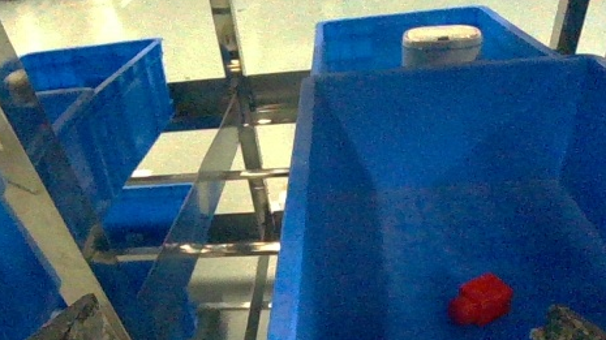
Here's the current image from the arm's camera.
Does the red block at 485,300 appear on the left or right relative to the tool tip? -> Right
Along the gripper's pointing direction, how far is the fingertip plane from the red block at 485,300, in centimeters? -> ~29.7 centimeters
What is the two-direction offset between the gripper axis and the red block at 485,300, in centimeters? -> 18.4 centimeters right, 25.8 centimeters down
